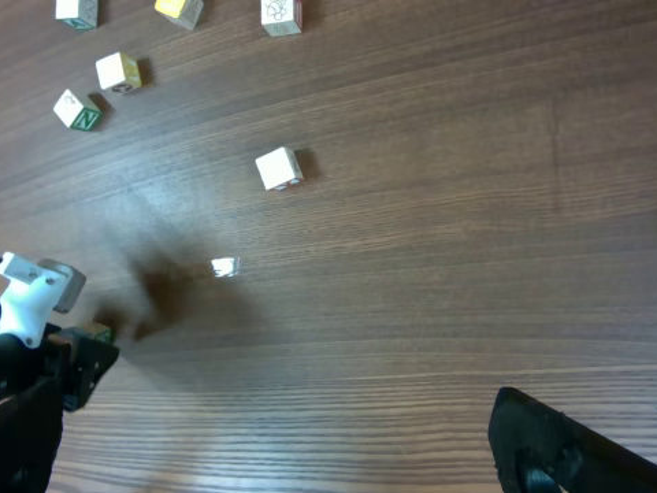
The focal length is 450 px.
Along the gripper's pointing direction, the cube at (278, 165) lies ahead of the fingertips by 32.6 cm.
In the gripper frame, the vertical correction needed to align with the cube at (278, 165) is 3.0 cm down.
